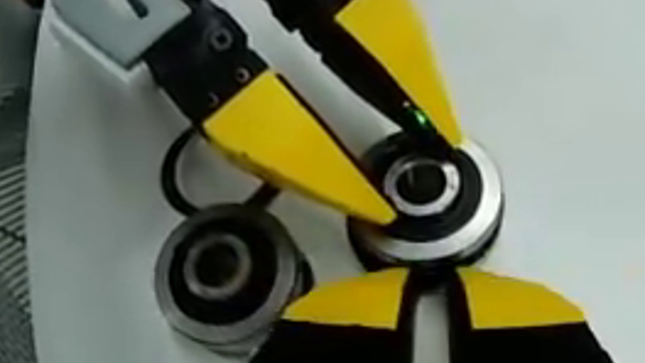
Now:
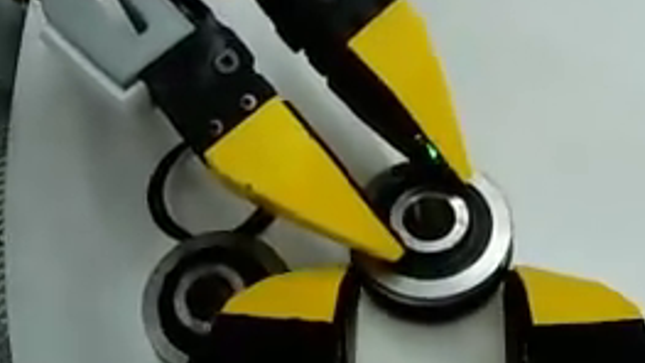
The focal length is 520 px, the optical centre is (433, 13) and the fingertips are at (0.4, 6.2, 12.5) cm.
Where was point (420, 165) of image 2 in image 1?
[411, 133]
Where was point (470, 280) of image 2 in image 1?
[461, 241]
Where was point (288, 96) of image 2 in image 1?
[280, 70]
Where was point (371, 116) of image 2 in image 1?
[364, 88]
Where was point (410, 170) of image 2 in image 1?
[404, 138]
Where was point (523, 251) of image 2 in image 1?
[512, 213]
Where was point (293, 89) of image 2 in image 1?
[287, 65]
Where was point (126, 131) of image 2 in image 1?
[134, 114]
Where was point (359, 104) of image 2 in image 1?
[352, 77]
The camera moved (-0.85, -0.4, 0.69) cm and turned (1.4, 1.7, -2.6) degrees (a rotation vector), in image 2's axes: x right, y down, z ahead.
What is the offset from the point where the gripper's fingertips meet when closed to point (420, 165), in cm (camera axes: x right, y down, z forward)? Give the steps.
Same point in image 1: (411, 133)
Lens distortion: small
With the camera's turn undone = (411, 133) rotated by (-1.4, -1.7, 2.6) degrees = (390, 145)
Disparity in x = 390 - 420 = -30 px
Pixels from centre = 390 - 433 = -43 px
Depth = (focal length * move right - pixels from centre * move ahead) / disparity = (520 * (-0.85) - (-43) * 0.69) / (-30) = (-442 - (-29.67)) / (-30) = -412.33 / (-30) = 13.7 cm
Right of the camera = (x - centre x) * depth / focal length = (420 - 433) * 13.7 / 520 = -0.3 cm
Down from the camera = (y - centre y) * depth / focal length = (165 - 13) * 13.7 / 520 = 4.0 cm
Offset = (right, down, depth) - fingertips = (-0.3, 4.0, 13.7) - (0.4, 6.2, 12.5) = (-0.7, -2.2, 1.2) cm
Between the fingers? no
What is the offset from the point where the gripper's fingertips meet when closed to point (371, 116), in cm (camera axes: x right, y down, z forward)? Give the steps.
Same point in image 1: (364, 88)
Lens distortion: small
With the camera's turn undone = (364, 88) rotated by (-1.4, -1.7, 2.6) degrees = (344, 98)
Disparity in x = 344 - 371 = -27 px
Pixels from centre = 344 - 433 = -89 px
Depth = (focal length * move right - pixels from centre * move ahead) / disparity = (520 * (-0.85) - (-89) * 0.69) / (-27) = (-442 - (-61.41)) / (-27) = -380.59 / (-27) = 14.1 cm
Right of the camera = (x - centre x) * depth / focal length = (371 - 433) * 14.1 / 520 = -1.7 cm
Down from the camera = (y - centre y) * depth / focal length = (116 - 13) * 14.1 / 520 = 2.8 cm
Offset = (right, down, depth) - fingertips = (-1.7, 2.8, 14.1) - (0.4, 6.2, 12.5) = (-2.1, -3.4, 1.6) cm
Between the fingers? no
